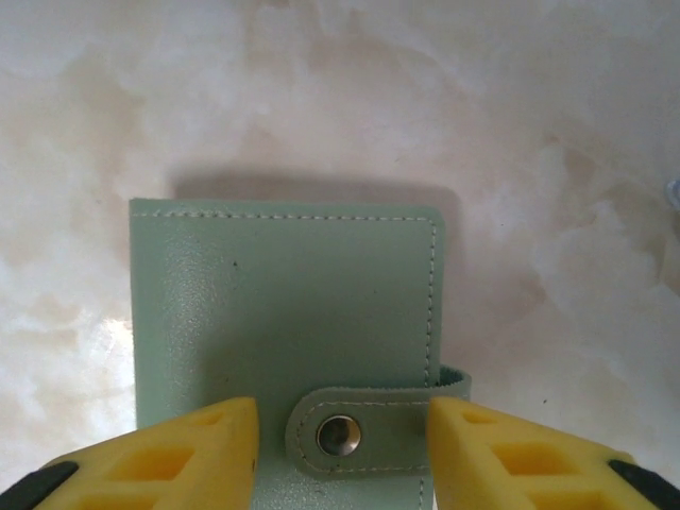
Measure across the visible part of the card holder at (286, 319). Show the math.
Actual size ≈ 7.1 cm
Edges: (134, 354), (440, 354)
Size in the image = 440 − 134 = 306 px
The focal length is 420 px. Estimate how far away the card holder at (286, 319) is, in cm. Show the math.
Distance from the camera = focal length × actual size / size in the image = 420 × 7.1 / 306 = 9.7 cm
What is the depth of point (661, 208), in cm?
11.7
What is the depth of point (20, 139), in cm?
11.0
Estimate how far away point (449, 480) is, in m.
0.075
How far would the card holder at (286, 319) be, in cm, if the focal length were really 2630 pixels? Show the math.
Distance from the camera = focal length × actual size / size in the image = 2630 × 7.1 / 306 = 61.0 cm
